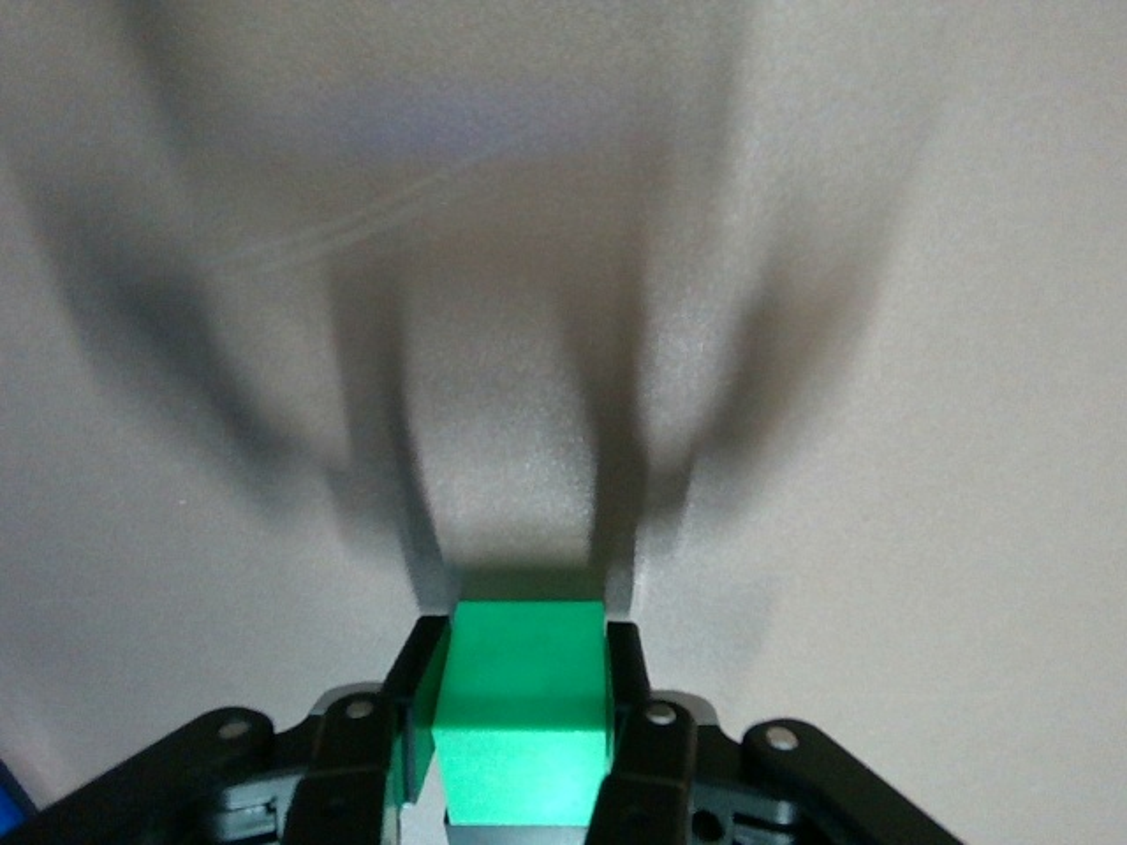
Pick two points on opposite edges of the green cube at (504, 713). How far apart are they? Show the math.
Real size: about 3.3 cm
Edges: (434, 713), (610, 713)
Apparent size = 610 - 434 = 176 px
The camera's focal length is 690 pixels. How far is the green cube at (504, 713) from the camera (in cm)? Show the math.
Depth = focal length * real size / apparent size = 690 * 3.3 / 176 = 12.9 cm
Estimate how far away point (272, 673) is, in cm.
18.6
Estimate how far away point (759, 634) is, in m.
0.169
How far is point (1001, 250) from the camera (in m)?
0.114
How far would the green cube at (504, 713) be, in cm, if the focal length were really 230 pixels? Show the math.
Depth = focal length * real size / apparent size = 230 * 3.3 / 176 = 4.3 cm
